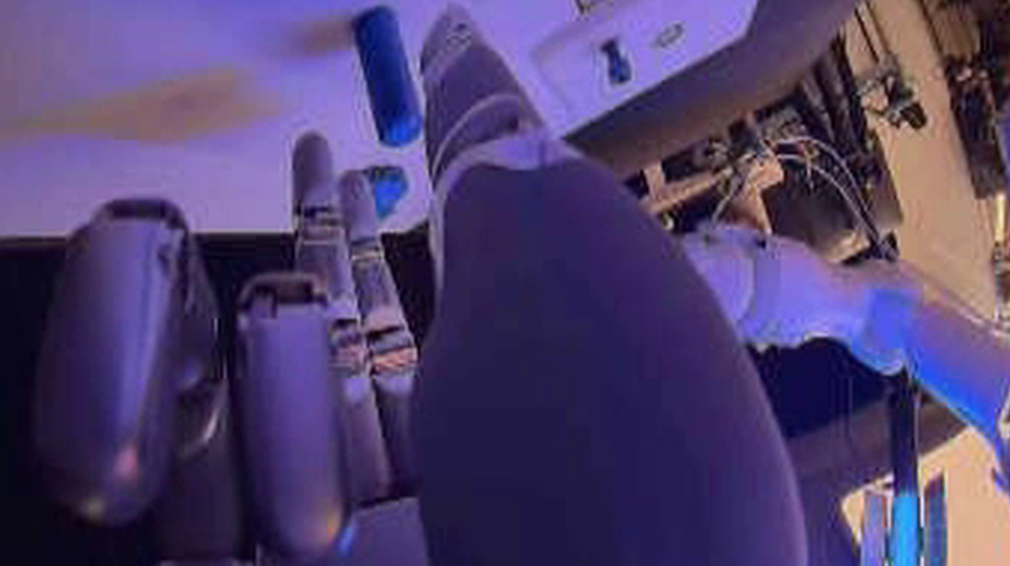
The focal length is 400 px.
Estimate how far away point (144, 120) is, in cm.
12.8
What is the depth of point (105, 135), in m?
0.12
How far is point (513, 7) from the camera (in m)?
0.17
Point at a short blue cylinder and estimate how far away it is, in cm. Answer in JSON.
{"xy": [394, 96], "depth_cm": 12.4}
